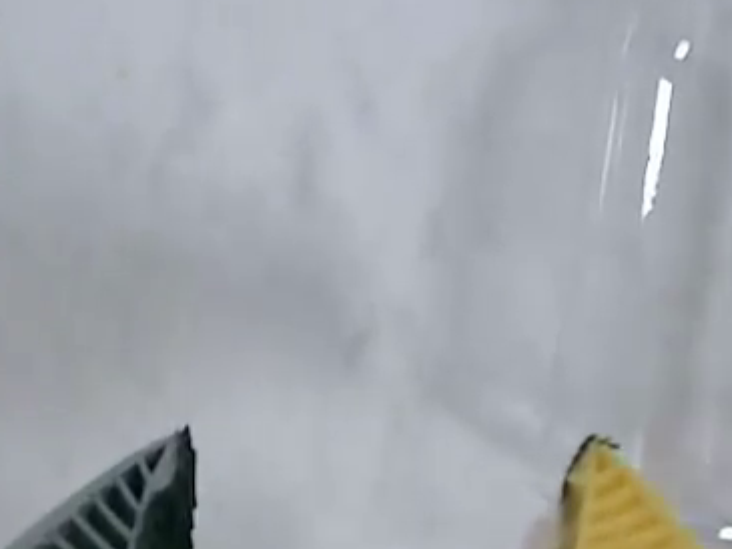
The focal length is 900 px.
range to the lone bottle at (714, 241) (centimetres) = 18
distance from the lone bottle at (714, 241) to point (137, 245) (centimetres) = 11
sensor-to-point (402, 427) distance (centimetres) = 17
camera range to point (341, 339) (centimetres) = 18
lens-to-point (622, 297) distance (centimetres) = 18
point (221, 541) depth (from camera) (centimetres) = 17
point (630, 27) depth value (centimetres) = 18
